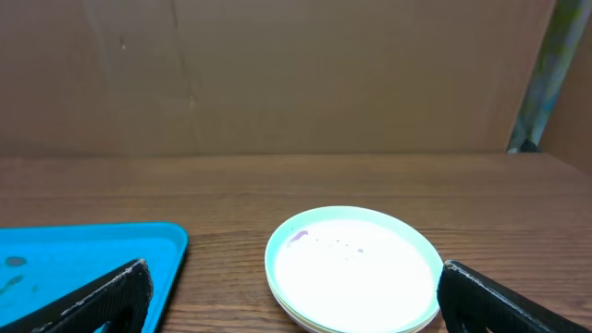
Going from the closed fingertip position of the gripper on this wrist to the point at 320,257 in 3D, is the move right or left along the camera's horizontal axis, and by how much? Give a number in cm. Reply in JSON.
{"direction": "right", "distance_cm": 3.1}

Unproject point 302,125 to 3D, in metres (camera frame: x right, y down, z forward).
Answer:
(0.019, -0.081, 0.606)

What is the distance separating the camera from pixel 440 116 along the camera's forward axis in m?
0.595

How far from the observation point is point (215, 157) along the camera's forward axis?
0.628m

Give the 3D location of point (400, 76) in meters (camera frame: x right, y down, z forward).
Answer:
(0.199, -0.166, 0.559)

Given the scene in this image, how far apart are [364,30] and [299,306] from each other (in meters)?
0.456

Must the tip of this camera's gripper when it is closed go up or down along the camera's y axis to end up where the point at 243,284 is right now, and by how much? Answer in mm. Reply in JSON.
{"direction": "down", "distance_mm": 93}

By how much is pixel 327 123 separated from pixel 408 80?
0.561 feet

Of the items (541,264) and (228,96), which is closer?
(541,264)

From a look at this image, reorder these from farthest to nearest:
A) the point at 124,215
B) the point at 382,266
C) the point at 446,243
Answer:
1. the point at 124,215
2. the point at 446,243
3. the point at 382,266

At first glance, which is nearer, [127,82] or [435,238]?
[435,238]

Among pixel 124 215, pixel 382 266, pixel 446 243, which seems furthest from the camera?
pixel 124 215

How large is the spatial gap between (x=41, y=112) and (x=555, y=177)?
0.985 meters

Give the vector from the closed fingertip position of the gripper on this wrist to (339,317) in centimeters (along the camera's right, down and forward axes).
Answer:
(4.3, 10.6, 18.2)

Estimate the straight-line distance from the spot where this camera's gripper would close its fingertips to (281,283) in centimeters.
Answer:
23.2

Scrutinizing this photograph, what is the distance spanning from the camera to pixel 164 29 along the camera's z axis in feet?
1.722

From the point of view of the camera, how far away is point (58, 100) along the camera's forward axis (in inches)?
23.07

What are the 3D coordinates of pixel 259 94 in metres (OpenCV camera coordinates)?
(-0.065, -0.136, 0.578)

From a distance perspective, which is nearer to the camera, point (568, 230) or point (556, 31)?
point (568, 230)

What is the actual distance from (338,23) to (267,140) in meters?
0.256

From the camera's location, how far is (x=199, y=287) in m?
0.319

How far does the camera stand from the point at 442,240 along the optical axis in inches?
15.00

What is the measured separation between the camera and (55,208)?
0.461m

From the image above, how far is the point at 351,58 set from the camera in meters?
0.545

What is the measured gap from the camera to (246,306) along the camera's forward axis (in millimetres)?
297

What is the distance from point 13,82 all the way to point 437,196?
0.801 metres

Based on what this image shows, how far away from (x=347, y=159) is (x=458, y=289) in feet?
1.741
